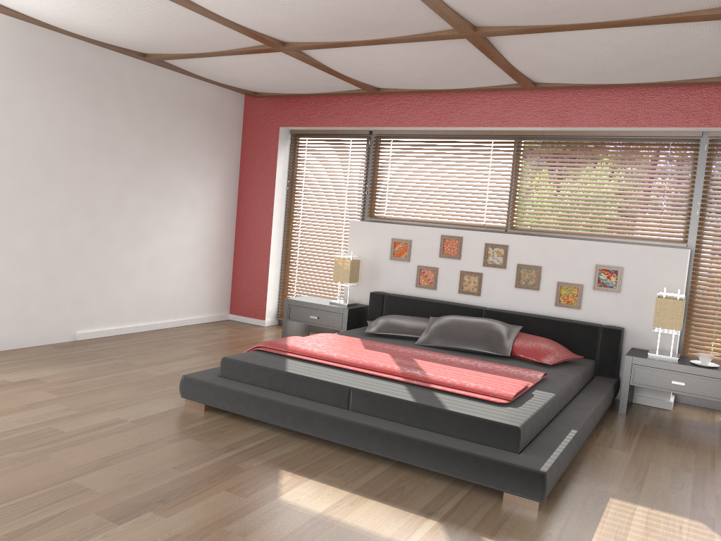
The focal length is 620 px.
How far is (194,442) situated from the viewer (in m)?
3.20

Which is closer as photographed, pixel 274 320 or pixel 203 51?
pixel 203 51

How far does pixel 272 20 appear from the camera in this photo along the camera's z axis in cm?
369

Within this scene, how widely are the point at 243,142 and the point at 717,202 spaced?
14.9 ft

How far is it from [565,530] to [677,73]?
310 centimetres

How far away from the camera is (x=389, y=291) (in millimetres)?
5803

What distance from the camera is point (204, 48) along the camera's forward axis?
4.54m

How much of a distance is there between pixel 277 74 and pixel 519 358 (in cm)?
294

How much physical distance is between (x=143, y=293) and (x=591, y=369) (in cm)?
395

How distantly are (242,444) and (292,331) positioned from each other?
272cm

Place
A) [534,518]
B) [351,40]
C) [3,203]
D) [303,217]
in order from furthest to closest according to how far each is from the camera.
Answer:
[303,217] > [3,203] > [351,40] > [534,518]

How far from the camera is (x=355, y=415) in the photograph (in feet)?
10.7

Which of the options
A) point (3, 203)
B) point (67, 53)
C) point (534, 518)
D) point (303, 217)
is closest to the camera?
point (534, 518)

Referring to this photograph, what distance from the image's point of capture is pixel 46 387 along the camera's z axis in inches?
154

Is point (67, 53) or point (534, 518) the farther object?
point (67, 53)

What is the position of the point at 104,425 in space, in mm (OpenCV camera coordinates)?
(-1368, 826, 3338)

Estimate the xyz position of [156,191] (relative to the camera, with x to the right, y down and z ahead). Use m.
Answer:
(-1.90, -0.74, 5.82)

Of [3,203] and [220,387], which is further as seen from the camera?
[3,203]

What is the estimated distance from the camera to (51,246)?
4.96 metres

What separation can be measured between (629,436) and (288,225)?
400 cm

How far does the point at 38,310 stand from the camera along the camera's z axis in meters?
4.93

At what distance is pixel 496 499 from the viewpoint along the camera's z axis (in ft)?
9.27

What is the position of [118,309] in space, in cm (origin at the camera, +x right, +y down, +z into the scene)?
(-217, 35, 559)
